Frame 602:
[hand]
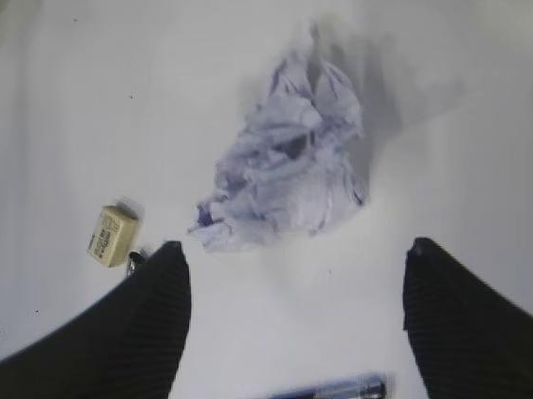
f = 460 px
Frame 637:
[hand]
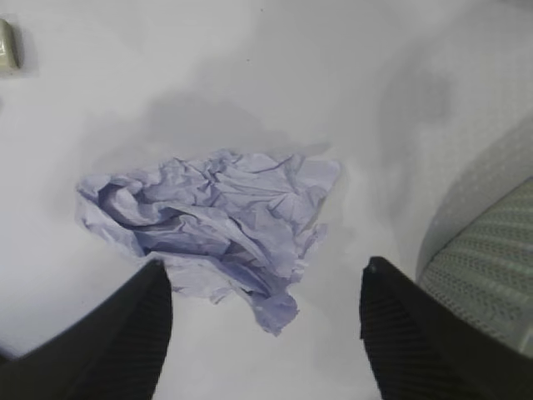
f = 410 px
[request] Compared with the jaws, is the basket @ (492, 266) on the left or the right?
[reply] right
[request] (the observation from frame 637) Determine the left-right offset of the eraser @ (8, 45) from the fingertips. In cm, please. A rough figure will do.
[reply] 12 cm to the left
